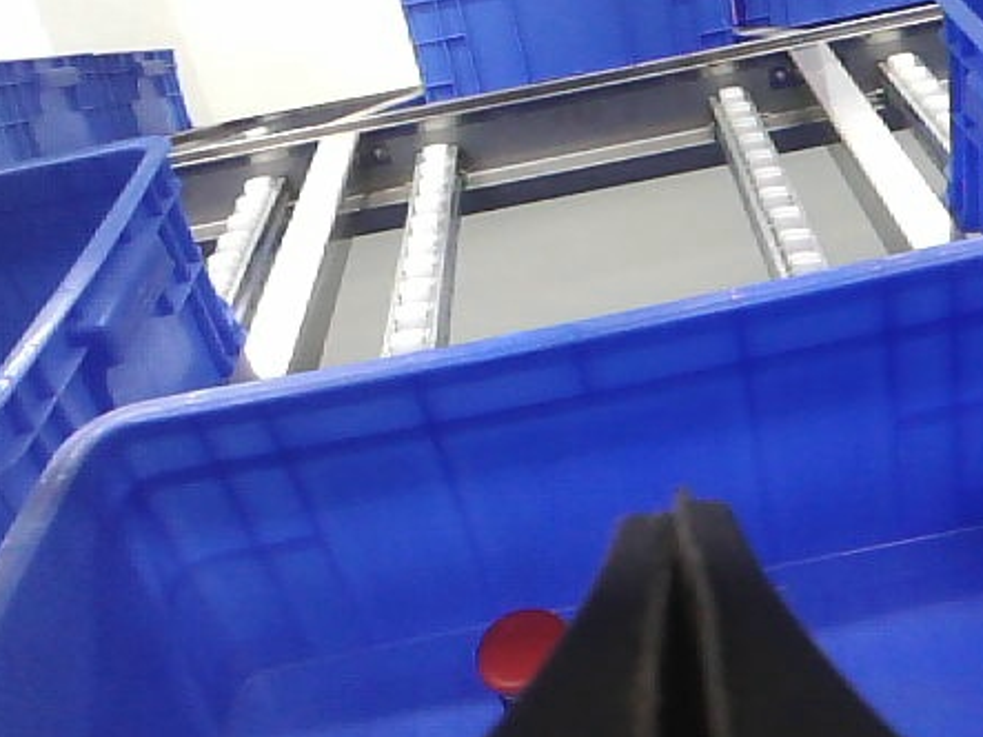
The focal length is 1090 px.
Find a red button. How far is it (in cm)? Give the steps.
Location: (520, 640)
Edges: (488, 684), (541, 610)
Apparent size = √((541 − 488)² + (684 − 610)²) = 91 px
Physical size ≈ 3.5 cm
Depth = focal length × physical size / apparent size = 1090 × 3.5 / 91 = 41.9 cm
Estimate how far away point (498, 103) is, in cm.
111.7
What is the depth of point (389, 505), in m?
0.494
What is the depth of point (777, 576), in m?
0.539
